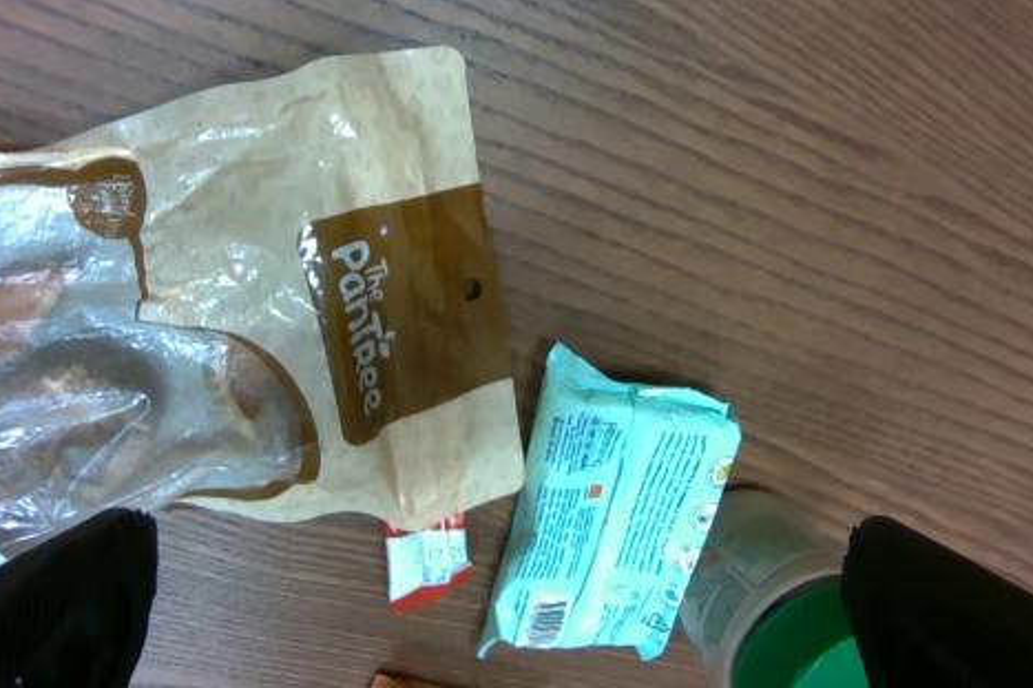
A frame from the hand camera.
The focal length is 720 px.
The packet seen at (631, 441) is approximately 0.070m in width.
